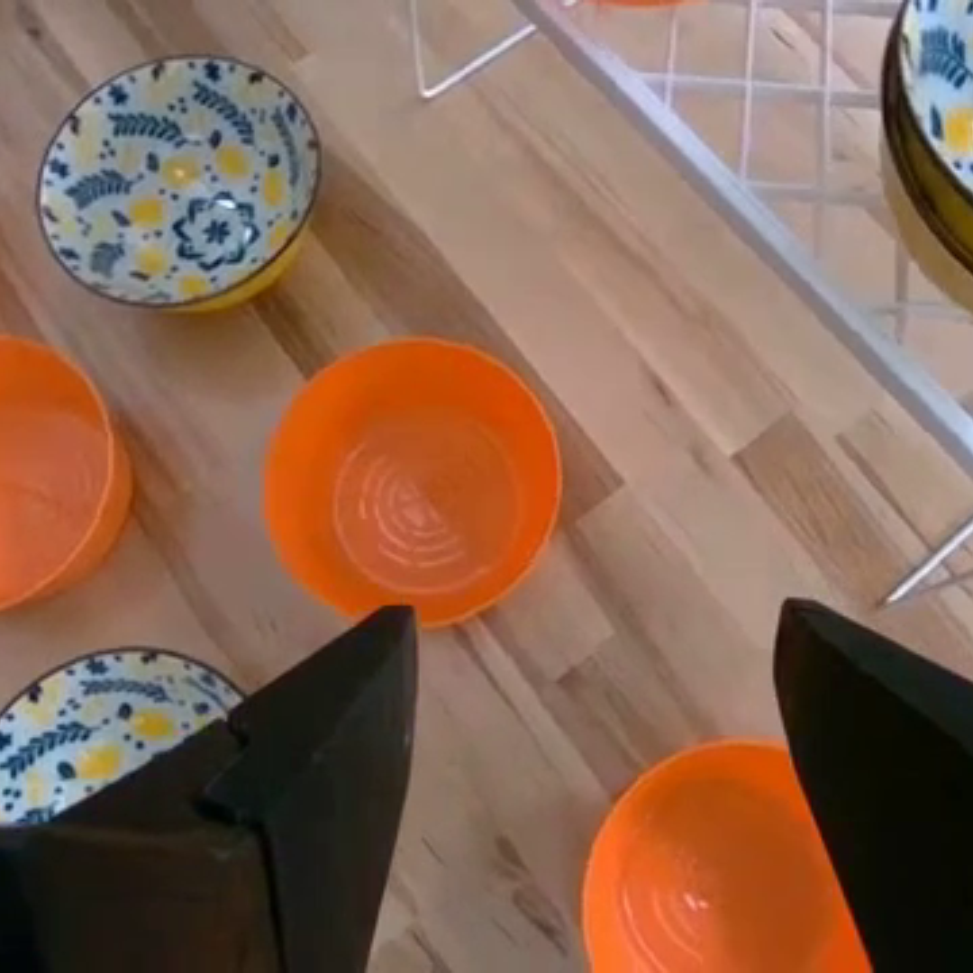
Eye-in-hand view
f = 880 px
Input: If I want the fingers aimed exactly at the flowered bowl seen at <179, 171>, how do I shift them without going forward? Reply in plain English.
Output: That's 180 millimetres left and 52 millimetres up.
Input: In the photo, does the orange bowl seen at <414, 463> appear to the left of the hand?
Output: yes
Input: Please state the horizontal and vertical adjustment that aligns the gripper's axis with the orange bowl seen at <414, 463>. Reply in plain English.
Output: You'd move 62 millimetres left and 73 millimetres down.
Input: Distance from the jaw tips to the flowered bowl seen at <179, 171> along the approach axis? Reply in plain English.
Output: Estimated 353 millimetres.
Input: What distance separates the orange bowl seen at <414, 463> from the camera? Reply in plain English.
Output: 398 millimetres.
